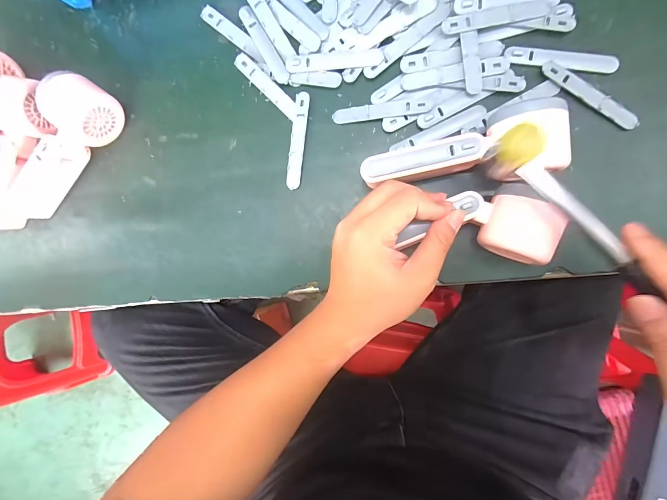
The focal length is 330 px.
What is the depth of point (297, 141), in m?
0.329
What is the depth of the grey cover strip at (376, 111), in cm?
31.6
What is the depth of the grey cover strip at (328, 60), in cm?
32.1
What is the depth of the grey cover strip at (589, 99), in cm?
29.0
